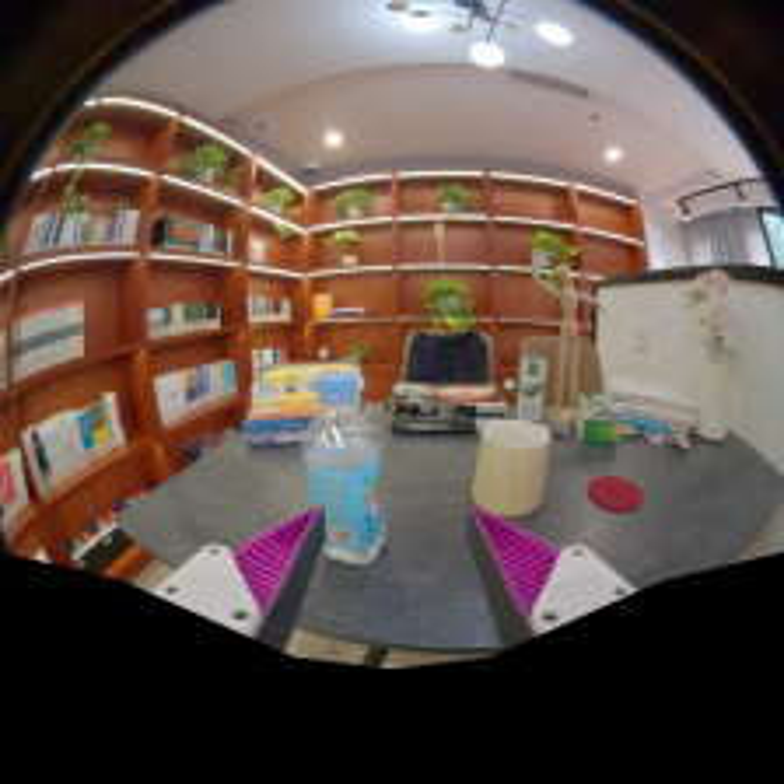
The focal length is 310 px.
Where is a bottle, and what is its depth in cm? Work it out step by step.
Pixel: (341, 446)
Endpoints: (306, 468), (380, 465)
Size in pixels = √((380 − 306)² + (468 − 465)²) = 74 px
Real size ≈ 5.5 cm
Distance = focal length × real size / size in pixels = 310 × 5.5 / 74 = 23.0 cm
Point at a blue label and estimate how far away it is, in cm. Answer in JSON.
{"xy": [348, 498], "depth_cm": 21.5}
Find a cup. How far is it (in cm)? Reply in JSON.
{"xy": [509, 477], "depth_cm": 28.6}
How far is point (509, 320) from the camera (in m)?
2.314
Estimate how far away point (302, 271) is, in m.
2.558
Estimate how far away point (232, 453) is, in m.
0.456
